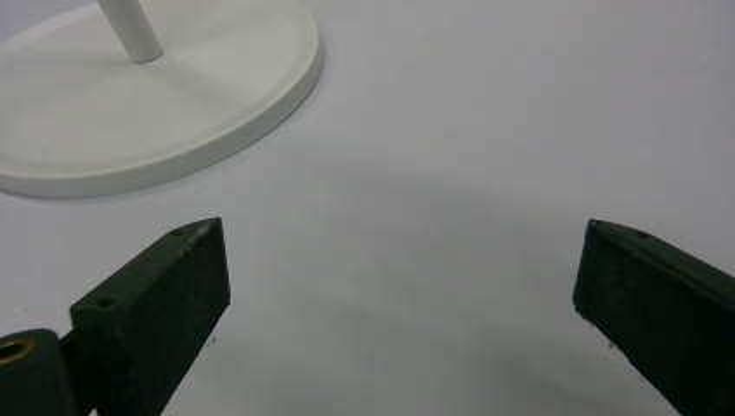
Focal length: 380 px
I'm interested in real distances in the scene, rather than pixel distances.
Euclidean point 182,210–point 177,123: 1.9 inches
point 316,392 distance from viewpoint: 4.2 inches
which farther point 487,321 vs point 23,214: Point 23,214
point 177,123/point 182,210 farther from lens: Point 177,123
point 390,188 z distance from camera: 6.2 inches
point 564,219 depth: 5.6 inches
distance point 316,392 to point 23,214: 5.8 inches
